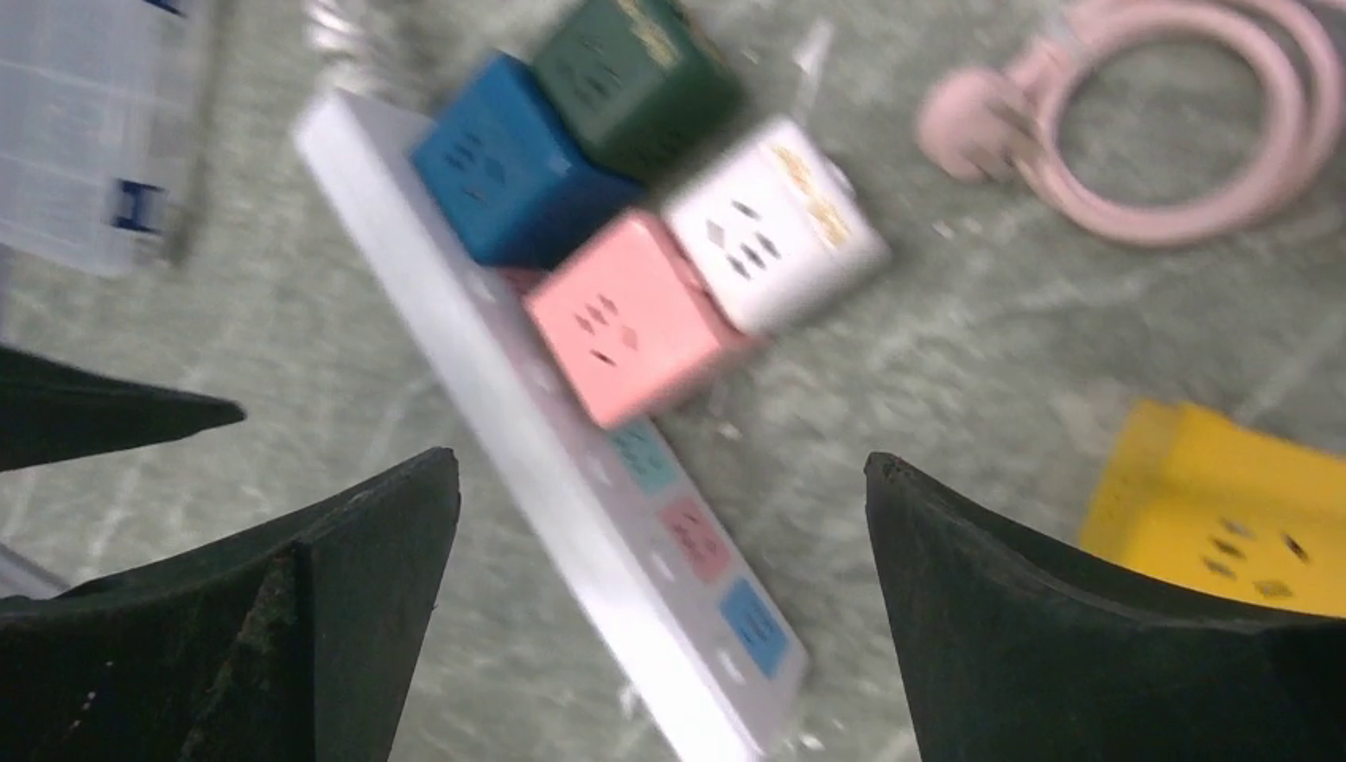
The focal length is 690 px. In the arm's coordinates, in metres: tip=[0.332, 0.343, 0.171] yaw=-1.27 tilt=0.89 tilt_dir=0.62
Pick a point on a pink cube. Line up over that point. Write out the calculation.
Pink cube: pixel (642, 340)
Going straight down, the gripper lands at: (806, 408)
Error right in the image ≈ -0.046 m
Error up in the image ≈ 0.029 m
Image right, in the arm's axes = (cos(yaw), sin(yaw)) = (cos(-1.27), sin(-1.27)) = (0.296, -0.955)
Image up, in the arm's axes = (-sin(yaw), cos(yaw)) = (0.955, 0.296)
Move = error right * image right + error up * image up = -0.046 * (0.296, -0.955) + 0.029 * (0.955, 0.296) = (0.014, 0.053) m
Goal = tip + move = (0.332, 0.343) + (0.014, 0.053) = (0.346, 0.396) m
Length of the move = sqrt(0.014^2 + 0.053^2) = 0.055 m
Lined up to begin with (within 0.02 m)? 0.055 >= 0.02, so no
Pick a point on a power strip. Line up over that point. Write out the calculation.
Power strip: pixel (684, 615)
Going straight down, the gripper lands at: (806, 408)
Error right in the image ≈ -0.027 m
Error up in the image ≈ -0.068 m
Image right, in the arm's axes = (cos(yaw), sin(yaw)) = (cos(-1.27), sin(-1.27)) = (0.296, -0.955)
Image up, in the arm's axes = (-sin(yaw), cos(yaw)) = (0.955, 0.296)
Move = error right * image right + error up * image up = -0.027 * (0.296, -0.955) + (-0.068) * (0.955, 0.296) = (-0.073, 0.006) m
Goal = tip + move = (0.332, 0.343) + (-0.073, 0.006) = (0.259, 0.349) m
Length of the move = sqrt((-0.073)^2 + 0.006^2) = 0.073 m
Lined up to begin with (within 0.02 m)? 0.073 >= 0.02, so no
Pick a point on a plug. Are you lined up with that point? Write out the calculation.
Plug: pixel (778, 237)
Going straight down, the gripper lands at: (806, 408)
Error right in the image ≈ 0.004 m
Error up in the image ≈ 0.063 m
Image right, in the arm's axes = (cos(yaw), sin(yaw)) = (cos(-1.27), sin(-1.27)) = (0.296, -0.955)
Image up, in the arm's axes = (-sin(yaw), cos(yaw)) = (0.955, 0.296)
Move = error right * image right + error up * image up = 0.004 * (0.296, -0.955) + 0.063 * (0.955, 0.296) = (0.061, 0.015) m
Goal = tip + move = (0.332, 0.343) + (0.061, 0.015) = (0.393, 0.358) m
Length of the move = sqrt(0.061^2 + 0.015^2) = 0.063 m
Lined up (within 0.02 m)? 0.063 >= 0.02, so no
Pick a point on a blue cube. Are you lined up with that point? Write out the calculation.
Blue cube: pixel (526, 199)
Going straight down, the gripper lands at: (806, 408)
Error right in the image ≈ -0.092 m
Error up in the image ≈ 0.082 m
Image right, in the arm's axes = (cos(yaw), sin(yaw)) = (cos(-1.27), sin(-1.27)) = (0.296, -0.955)
Image up, in the arm's axes = (-sin(yaw), cos(yaw)) = (0.955, 0.296)
Move = error right * image right + error up * image up = -0.092 * (0.296, -0.955) + 0.082 * (0.955, 0.296) = (0.051, 0.112) m
Goal = tip + move = (0.332, 0.343) + (0.051, 0.112) = (0.383, 0.455) m
Length of the move = sqrt(0.051^2 + 0.112^2) = 0.123 m
Lined up (within 0.02 m)? 0.123 >= 0.02, so no
